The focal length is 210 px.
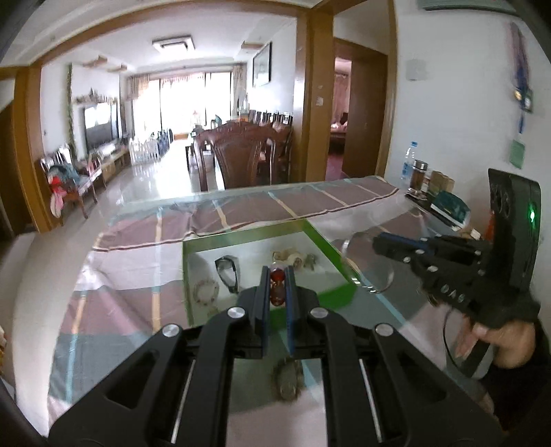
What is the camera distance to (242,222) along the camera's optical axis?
0.594 m

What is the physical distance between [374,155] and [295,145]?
1301 mm

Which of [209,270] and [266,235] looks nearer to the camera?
[209,270]

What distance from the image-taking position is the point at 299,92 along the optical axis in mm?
2129

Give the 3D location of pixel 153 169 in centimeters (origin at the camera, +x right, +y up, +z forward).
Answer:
(-243.3, 97.9, 363.2)

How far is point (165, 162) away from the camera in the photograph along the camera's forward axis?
3.976 m

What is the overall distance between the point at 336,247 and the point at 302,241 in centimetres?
9.8

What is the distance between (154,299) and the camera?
33.9 centimetres

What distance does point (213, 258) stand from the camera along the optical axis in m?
0.425

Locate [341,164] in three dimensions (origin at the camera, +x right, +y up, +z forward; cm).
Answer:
(124.5, 102.1, 383.6)

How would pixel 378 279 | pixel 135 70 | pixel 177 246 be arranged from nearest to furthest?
pixel 378 279, pixel 177 246, pixel 135 70

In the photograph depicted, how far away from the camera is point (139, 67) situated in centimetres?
352.2

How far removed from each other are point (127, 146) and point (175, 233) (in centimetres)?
496.4

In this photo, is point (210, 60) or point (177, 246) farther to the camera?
point (210, 60)

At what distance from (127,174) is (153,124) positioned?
215.4 cm

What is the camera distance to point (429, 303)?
33.6cm

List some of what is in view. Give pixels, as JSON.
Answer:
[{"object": "green-rimmed tray", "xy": [187, 275]}, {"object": "pale beaded bracelet", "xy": [206, 291]}, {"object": "dark bangle", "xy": [227, 273]}, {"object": "glass tabletop", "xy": [137, 268]}, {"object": "red bead bracelet", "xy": [276, 287]}]

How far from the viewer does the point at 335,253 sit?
38.5cm
